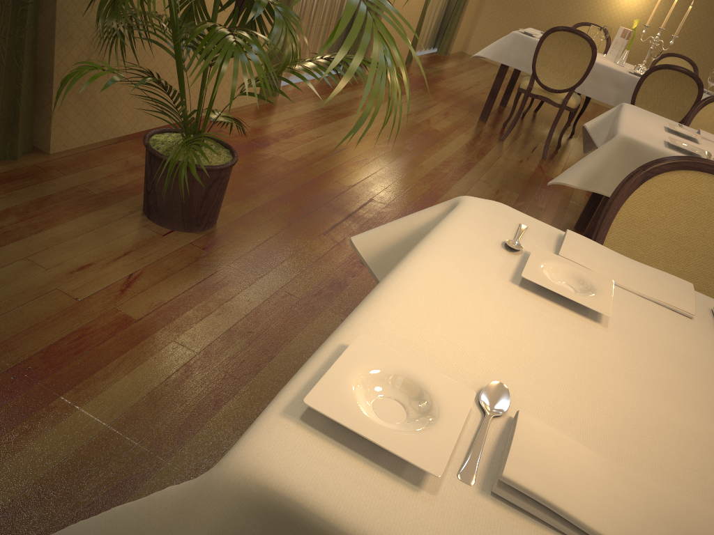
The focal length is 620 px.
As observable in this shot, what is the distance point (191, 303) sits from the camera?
2012mm

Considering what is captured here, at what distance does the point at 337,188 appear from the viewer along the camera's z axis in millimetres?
3172

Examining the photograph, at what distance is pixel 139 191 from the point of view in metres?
2.54

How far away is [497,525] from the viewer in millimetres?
608

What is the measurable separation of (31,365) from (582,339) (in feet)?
4.45

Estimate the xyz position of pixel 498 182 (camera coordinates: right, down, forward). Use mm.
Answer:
(928, -559, 4045)

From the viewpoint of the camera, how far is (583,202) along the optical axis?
4.21m

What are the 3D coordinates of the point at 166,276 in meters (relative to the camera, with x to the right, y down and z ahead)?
(-0.65, 0.03, 2.10)

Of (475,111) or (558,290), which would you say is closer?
(558,290)

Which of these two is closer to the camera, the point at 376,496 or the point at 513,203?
the point at 376,496

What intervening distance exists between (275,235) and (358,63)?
1081 millimetres

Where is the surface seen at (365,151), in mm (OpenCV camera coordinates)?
(49, -711, 3786)

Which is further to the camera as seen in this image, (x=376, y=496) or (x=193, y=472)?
(x=193, y=472)

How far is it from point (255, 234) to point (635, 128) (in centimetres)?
176

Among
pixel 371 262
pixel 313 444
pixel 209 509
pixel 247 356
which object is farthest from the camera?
pixel 247 356

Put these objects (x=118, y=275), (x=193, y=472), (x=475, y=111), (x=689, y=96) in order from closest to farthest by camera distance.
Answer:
(x=193, y=472), (x=118, y=275), (x=689, y=96), (x=475, y=111)

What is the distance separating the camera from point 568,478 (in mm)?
656

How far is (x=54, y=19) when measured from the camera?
2328 mm

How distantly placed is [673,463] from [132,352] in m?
1.41

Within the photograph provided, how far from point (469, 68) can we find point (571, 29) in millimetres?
3141

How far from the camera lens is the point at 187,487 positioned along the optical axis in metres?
0.59

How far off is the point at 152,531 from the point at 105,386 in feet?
3.68

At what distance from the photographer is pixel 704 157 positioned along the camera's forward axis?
2.68 metres
